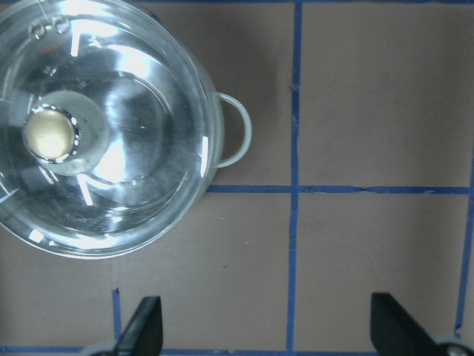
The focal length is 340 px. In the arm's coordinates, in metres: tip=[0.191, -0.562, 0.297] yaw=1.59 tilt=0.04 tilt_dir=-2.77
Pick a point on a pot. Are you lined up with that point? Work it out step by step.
Pot: at (83, 192)
Where the gripper would land: (251, 205)
Gap right in the picture ≈ -0.187 m
Gap up in the picture ≈ 0.031 m
Picture right, in the arm's axes = (cos(yaw), sin(yaw)) = (cos(1.59), sin(1.59)) = (-0.019, 1.000)
Picture up, in the arm's axes = (-sin(yaw), cos(yaw)) = (-1.000, -0.019)
Move = gap right * picture right + gap up * picture up = -0.187 * (-0.019, 1.000) + 0.031 * (-1.000, -0.019) = (-0.027, -0.188) m
New position = tip + move = (0.191, -0.562) + (-0.027, -0.188) = (0.164, -0.750) m
Length of the move = sqrt((-0.027)^2 + (-0.188)^2) = 0.190 m
Lined up (within 0.02 m)? 0.190 >= 0.02, so no
